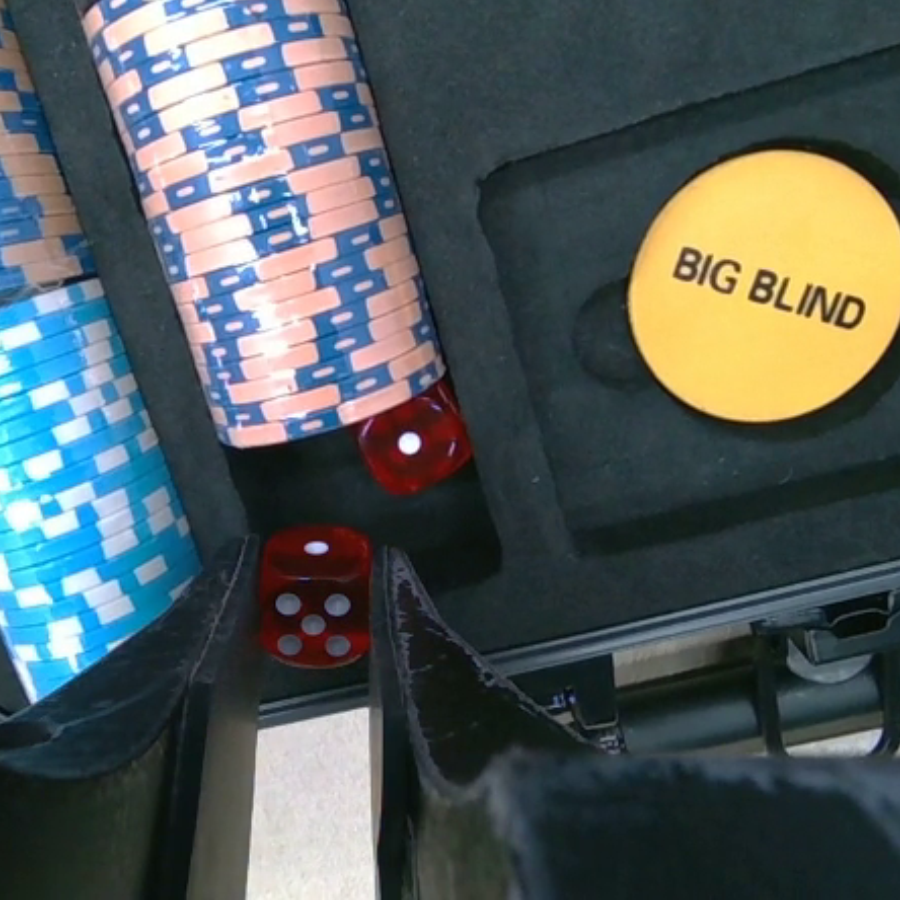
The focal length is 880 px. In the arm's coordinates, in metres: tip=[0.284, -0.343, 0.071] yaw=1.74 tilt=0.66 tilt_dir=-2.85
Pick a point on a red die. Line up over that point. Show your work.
Red die: pixel (313, 570)
Where the gripper would land: (320, 561)
Offset right in the picture ≈ 0.001 m
Offset up in the picture ≈ 0.003 m
Picture right, in the arm's axes = (cos(yaw), sin(yaw)) = (cos(1.74), sin(1.74)) = (-0.168, 0.986)
Picture up, in the arm's axes = (-sin(yaw), cos(yaw)) = (-0.986, -0.168)
Move = offset right × picture right + offset up × picture up = 0.001 × (-0.168, 0.986) + 0.003 × (-0.986, -0.168) = (-0.003, 0.000) m
Target = tip + move = (0.284, -0.343) + (-0.003, 0.000) = (0.281, -0.343) m
Length of the move = √((-0.003)² + 0.000²) = 0.003 m
Already lined up (within 0.02 m)? 0.003 < 0.02, so yes
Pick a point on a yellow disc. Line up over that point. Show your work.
Yellow disc: pixel (767, 292)
Where the gripper would land: (320, 561)
Offset right in the picture ≈ 0.076 m
Offset up in the picture ≈ 0.046 m
Picture right, in the arm's axes = (cos(yaw), sin(yaw)) = (cos(1.74), sin(1.74)) = (-0.168, 0.986)
Picture up, in the arm's axes = (-sin(yaw), cos(yaw)) = (-0.986, -0.168)
Move = offset right × picture right + offset up × picture up = 0.076 × (-0.168, 0.986) + 0.046 × (-0.986, -0.168) = (-0.058, 0.067) m
Target = tip + move = (0.284, -0.343) + (-0.058, 0.067) = (0.226, -0.276) m
Length of the move = √((-0.058)² + 0.067²) = 0.089 m
Already lined up (within 0.02 m)? 0.089 ≥ 0.02, so no
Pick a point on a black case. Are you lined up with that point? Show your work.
Black case: pixel (594, 57)
Where the gripper would land: (320, 561)
Offset right in the picture ≈ 0.041 m
Offset up in the picture ≈ 0.081 m
Picture right, in the arm's axes = (cos(yaw), sin(yaw)) = (cos(1.74), sin(1.74)) = (-0.168, 0.986)
Picture up, in the arm's axes = (-sin(yaw), cos(yaw)) = (-0.986, -0.168)
Move = offset right × picture right + offset up × picture up = 0.041 × (-0.168, 0.986) + 0.081 × (-0.986, -0.168) = (-0.087, 0.027) m
Target = tip + move = (0.284, -0.343) + (-0.087, 0.027) = (0.197, -0.316) m
Length of the move = √((-0.087)² + 0.027²) = 0.091 m
Lined up (within 0.02 m)? 0.091 ≥ 0.02, so no
